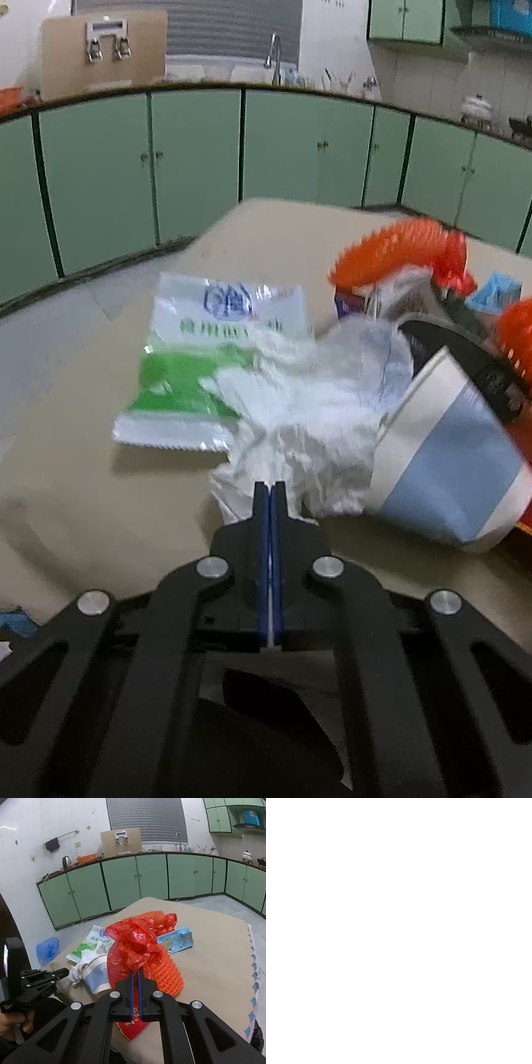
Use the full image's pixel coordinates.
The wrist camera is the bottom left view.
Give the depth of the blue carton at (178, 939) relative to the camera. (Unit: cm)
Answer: 32.1 centimetres
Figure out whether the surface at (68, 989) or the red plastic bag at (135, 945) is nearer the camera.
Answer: the red plastic bag at (135, 945)
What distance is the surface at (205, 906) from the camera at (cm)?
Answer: 162.4 centimetres
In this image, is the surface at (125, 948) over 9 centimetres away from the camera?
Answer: yes
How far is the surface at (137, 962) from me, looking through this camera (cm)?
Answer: 12.1 centimetres
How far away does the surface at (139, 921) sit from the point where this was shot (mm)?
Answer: 157 millimetres
